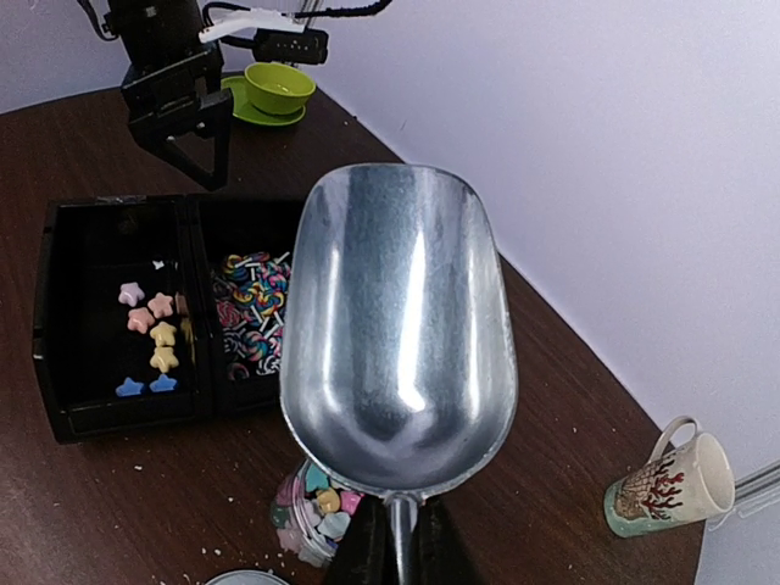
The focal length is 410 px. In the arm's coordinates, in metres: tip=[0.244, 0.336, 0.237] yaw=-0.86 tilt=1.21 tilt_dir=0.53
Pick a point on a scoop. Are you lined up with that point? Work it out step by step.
Scoop: pixel (396, 329)
Going straight down, the gripper lands at: (270, 563)
Offset right in the image ≈ -0.009 m, after correcting for the viewing angle (in raw pixels, the point is right of the landing spot)
Offset up in the image ≈ 0.043 m
Image right, in the arm's axes = (cos(yaw), sin(yaw)) = (cos(-0.86), sin(-0.86)) = (0.652, -0.758)
Image up, in the arm's axes = (-sin(yaw), cos(yaw)) = (0.758, 0.652)
Move = offset right · image right + offset up · image up = -0.009 · (0.652, -0.758) + 0.043 · (0.758, 0.652) = (0.027, 0.035) m
Goal = tip + move = (0.244, 0.336) + (0.027, 0.035) = (0.271, 0.371) m
Length of the move = √(0.027² + 0.035²) = 0.044 m
Lined up (within 0.02 m)? 0.044 ≥ 0.02, so no
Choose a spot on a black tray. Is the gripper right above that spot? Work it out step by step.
Black tray: pixel (122, 418)
Going straight down, the gripper lands at: (270, 563)
Offset right in the image ≈ -0.120 m
Offset up in the image ≈ 0.069 m
Image right, in the arm's axes = (cos(yaw), sin(yaw)) = (cos(-0.86), sin(-0.86)) = (0.652, -0.758)
Image up, in the arm's axes = (-sin(yaw), cos(yaw)) = (0.758, 0.652)
Move = offset right · image right + offset up · image up = -0.120 · (0.652, -0.758) + 0.069 · (0.758, 0.652) = (-0.026, 0.136) m
Goal = tip + move = (0.244, 0.336) + (-0.026, 0.136) = (0.218, 0.472) m
Length of the move = √((-0.026)² + 0.136²) = 0.138 m
Lined up (within 0.02 m)? 0.138 ≥ 0.02, so no
